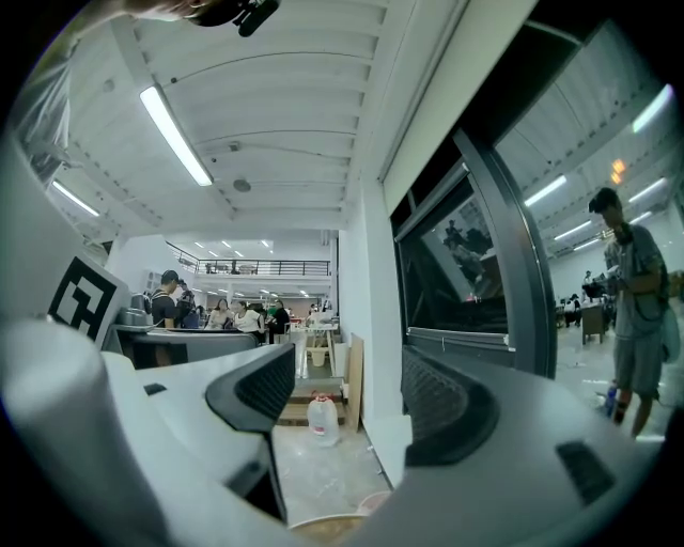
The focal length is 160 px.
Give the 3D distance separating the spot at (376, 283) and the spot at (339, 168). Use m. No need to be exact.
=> 1.3
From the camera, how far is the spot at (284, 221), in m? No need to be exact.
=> 2.3
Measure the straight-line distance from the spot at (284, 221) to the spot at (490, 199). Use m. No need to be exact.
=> 2.4
